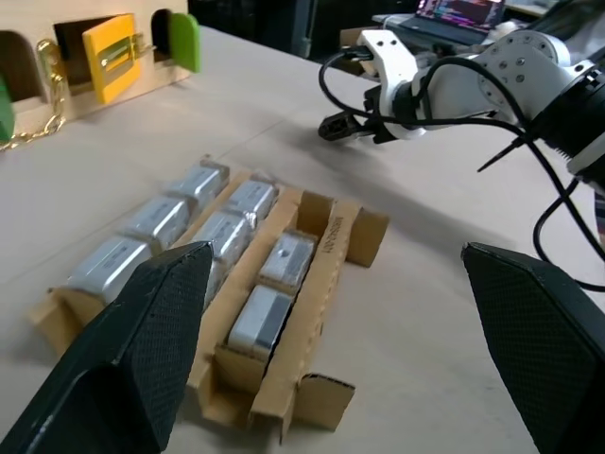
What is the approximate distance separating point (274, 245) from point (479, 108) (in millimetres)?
213

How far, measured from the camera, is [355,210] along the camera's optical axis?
11.22 inches

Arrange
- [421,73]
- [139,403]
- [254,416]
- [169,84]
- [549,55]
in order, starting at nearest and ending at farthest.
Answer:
[139,403], [254,416], [549,55], [421,73], [169,84]

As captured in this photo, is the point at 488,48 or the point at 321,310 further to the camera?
the point at 488,48

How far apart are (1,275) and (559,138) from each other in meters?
0.40

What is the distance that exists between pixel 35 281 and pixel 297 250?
172mm

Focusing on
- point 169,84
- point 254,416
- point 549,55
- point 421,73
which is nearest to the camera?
point 254,416

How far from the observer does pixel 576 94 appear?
255 millimetres

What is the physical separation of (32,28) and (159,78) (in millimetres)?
178

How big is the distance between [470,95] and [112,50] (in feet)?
1.21

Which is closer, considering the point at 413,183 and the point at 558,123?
the point at 558,123

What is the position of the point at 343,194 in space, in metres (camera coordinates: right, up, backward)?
(0.041, 0.035, -0.374)

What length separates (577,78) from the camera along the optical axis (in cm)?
25.4

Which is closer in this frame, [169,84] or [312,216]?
[312,216]

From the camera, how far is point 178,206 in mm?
252

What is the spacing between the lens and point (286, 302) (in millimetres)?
202

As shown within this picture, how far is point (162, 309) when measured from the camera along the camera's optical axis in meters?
0.07

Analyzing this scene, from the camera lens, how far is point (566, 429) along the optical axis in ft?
0.21

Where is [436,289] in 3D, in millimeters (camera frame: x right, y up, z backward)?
(103, -46, -286)

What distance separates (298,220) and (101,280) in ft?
0.47

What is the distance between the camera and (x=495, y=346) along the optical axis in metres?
0.09

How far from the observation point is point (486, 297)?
9.1cm

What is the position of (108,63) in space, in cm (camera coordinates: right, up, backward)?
(-20.9, 17.9, -39.6)
